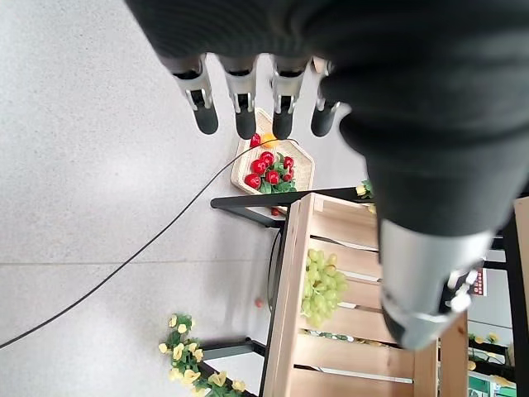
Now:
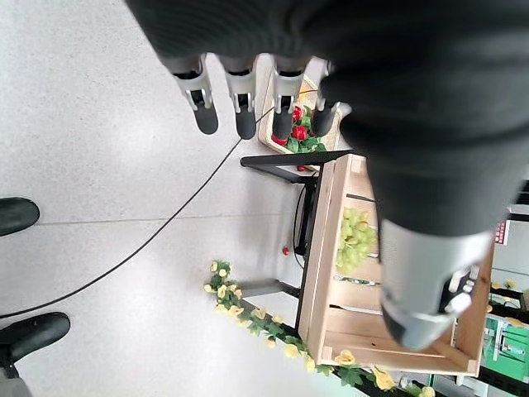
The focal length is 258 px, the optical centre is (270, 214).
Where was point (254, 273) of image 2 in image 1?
[220, 329]
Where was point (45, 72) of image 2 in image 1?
[4, 104]
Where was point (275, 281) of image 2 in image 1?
[246, 339]
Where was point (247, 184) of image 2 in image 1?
[217, 227]
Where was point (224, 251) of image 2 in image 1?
[186, 302]
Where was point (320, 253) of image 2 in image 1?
[285, 301]
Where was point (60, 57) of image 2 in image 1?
[23, 92]
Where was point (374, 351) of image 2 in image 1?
out of view
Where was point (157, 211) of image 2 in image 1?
[110, 253]
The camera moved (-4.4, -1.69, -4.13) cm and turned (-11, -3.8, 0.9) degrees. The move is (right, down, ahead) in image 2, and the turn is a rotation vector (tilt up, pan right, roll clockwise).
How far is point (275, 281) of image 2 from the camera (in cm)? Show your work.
Same point in image 1: (246, 339)
Lens distortion: small
Without the rotation = (246, 339) rotated by (11, 3.8, -0.9) degrees = (266, 282)
Parallax in x = 266 - 275 = -9 px, too small to triangulate
Depth by eye ≈ 116.5 cm
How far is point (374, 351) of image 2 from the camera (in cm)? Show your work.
Same point in image 1: out of view, so can't triangulate
Depth by eye ≈ 54.3 cm
